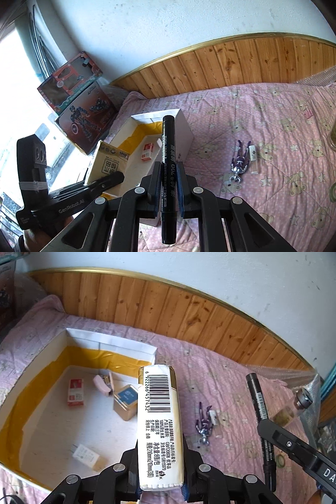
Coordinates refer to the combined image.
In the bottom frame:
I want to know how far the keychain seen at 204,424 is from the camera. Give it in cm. 36.7 centimetres.
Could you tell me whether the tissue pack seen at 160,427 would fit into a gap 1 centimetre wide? No.
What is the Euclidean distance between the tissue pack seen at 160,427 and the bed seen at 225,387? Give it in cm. 49.3 centimetres.
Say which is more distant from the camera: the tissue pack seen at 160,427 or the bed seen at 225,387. The bed.
